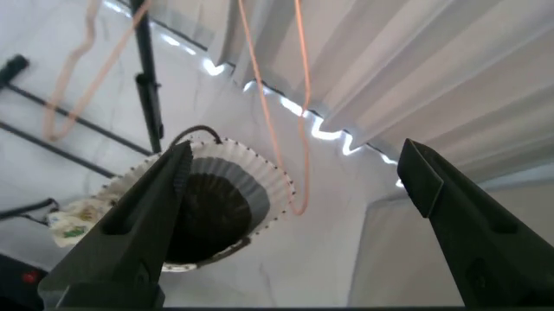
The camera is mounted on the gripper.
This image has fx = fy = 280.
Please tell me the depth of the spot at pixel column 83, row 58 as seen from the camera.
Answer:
Approx. 121 cm.
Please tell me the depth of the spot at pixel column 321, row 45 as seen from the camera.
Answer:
Approx. 108 cm.
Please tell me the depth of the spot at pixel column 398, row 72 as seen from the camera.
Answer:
Approx. 102 cm.
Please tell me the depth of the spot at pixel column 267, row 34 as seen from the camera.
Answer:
Approx. 109 cm.
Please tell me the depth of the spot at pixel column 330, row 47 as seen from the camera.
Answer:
Approx. 107 cm.
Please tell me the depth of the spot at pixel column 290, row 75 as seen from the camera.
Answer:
Approx. 131 cm.
